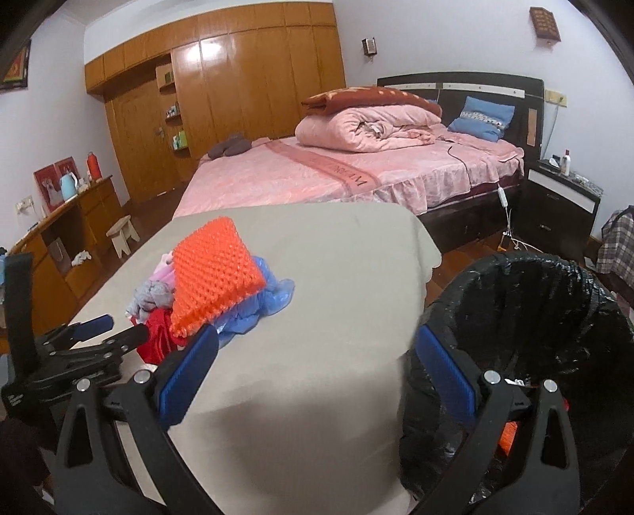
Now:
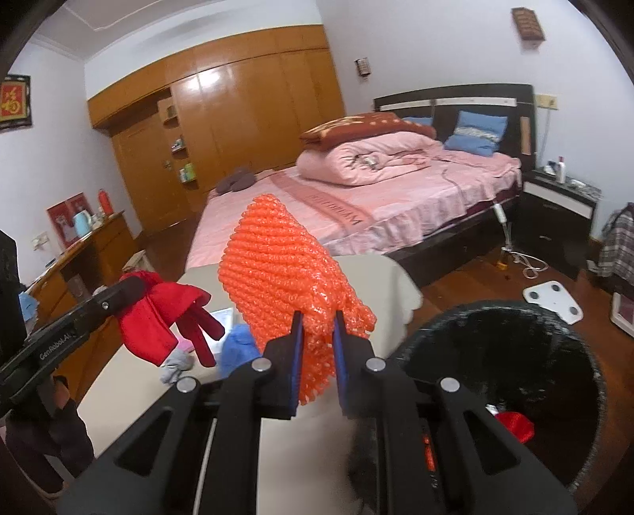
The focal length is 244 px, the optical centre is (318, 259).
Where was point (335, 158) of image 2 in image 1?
[340, 121]
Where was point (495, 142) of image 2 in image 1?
[500, 129]
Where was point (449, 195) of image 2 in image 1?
[456, 170]
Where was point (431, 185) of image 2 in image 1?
[437, 158]
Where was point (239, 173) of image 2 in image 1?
[233, 139]
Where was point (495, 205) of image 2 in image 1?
[499, 189]
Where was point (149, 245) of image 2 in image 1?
[135, 214]
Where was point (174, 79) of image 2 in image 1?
[175, 45]
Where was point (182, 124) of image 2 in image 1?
[179, 91]
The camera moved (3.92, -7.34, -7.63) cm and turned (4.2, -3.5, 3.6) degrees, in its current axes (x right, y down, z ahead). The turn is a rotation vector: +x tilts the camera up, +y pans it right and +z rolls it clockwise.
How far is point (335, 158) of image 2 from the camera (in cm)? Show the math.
Same point in image 1: (340, 121)
Lens distortion: too large to triangulate
Depth by eye ≈ 107.7 cm
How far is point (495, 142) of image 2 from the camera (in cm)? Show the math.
Same point in image 1: (500, 129)
Lens distortion: too large to triangulate
Depth by eye ≈ 110.4 cm
